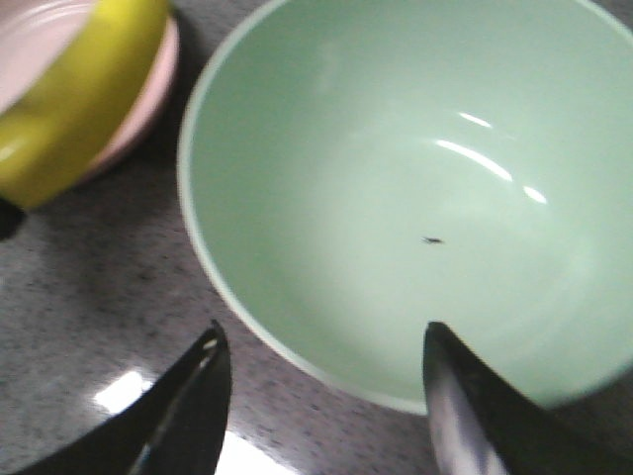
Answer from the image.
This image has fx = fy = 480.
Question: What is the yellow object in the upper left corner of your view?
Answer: A banana

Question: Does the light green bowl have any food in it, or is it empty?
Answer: The light green bowl has no food in it, just a small dark speck or mark.

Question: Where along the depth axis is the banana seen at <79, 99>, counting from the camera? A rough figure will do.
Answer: 8 inches

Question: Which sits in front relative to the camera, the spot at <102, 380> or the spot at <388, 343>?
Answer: the spot at <388, 343>

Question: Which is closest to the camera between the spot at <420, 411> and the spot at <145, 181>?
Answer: the spot at <420, 411>

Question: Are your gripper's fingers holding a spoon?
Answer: No, there's no spoon.

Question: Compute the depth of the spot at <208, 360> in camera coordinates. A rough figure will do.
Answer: 4 inches

